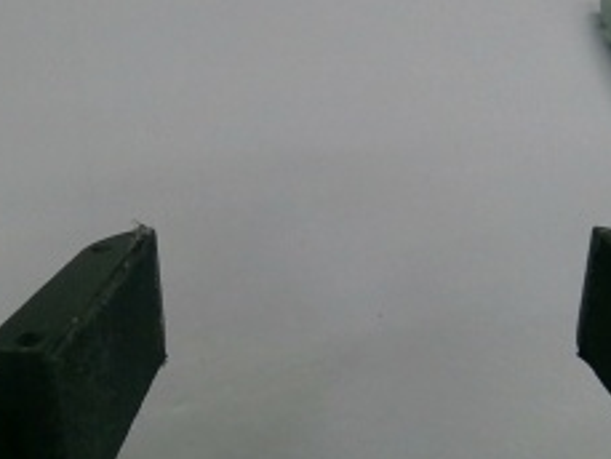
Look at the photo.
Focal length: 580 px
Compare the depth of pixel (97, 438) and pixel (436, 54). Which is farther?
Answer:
pixel (436, 54)
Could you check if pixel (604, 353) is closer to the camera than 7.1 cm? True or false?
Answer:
false
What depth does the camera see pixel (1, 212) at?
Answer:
17.1 cm
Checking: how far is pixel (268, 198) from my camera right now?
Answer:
18.1 cm
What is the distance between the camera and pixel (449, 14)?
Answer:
25.0 cm
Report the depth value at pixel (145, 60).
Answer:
21.7 cm
